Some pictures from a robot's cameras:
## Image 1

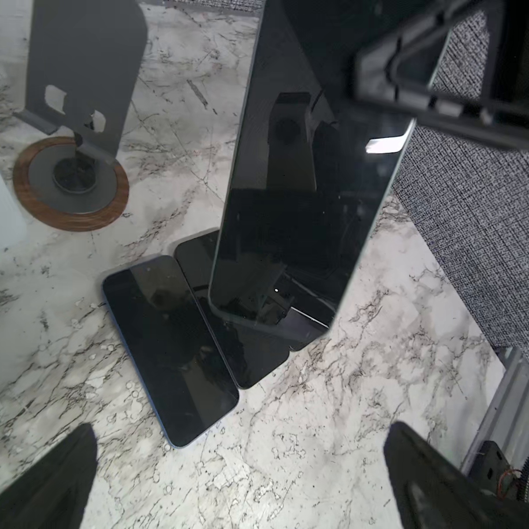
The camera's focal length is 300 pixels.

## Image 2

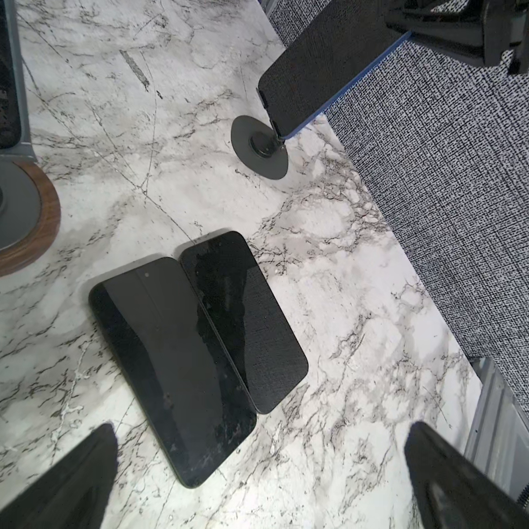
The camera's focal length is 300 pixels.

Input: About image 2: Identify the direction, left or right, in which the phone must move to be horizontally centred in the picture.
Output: right
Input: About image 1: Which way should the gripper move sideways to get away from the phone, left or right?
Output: right
